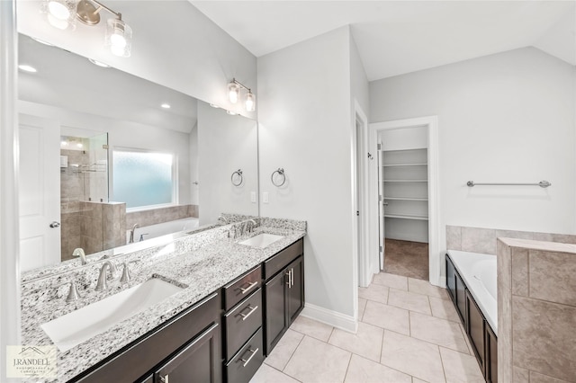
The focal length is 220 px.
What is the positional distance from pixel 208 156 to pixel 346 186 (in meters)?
1.30

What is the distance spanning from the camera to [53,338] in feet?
2.89

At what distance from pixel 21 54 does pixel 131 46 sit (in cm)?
54

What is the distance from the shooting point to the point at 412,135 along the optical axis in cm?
444

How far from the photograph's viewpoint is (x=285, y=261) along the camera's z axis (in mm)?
1916

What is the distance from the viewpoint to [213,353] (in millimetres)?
1191

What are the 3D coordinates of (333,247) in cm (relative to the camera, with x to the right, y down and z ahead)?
(43, 54, 212)

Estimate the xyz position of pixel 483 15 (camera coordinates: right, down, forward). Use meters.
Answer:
(1.73, -1.56, 1.96)

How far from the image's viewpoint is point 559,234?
7.68 feet

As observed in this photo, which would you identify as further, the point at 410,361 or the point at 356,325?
the point at 356,325

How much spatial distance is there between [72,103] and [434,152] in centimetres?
342

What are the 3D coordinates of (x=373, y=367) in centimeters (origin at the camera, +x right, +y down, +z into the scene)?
(63, 131, 165)

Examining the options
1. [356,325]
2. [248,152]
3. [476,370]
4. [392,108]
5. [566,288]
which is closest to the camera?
[566,288]

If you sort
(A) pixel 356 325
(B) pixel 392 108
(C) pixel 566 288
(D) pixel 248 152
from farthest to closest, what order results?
(B) pixel 392 108 → (D) pixel 248 152 → (A) pixel 356 325 → (C) pixel 566 288

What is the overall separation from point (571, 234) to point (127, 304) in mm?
3959

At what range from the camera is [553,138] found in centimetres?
234

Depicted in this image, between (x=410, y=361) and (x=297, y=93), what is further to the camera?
(x=297, y=93)

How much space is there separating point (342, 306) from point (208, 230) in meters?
1.42

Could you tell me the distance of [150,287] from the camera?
1.26 meters

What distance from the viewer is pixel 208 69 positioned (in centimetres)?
193

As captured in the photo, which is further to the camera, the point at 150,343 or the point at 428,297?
the point at 428,297

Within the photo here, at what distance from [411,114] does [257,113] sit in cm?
205

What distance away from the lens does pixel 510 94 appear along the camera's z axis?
2484 millimetres
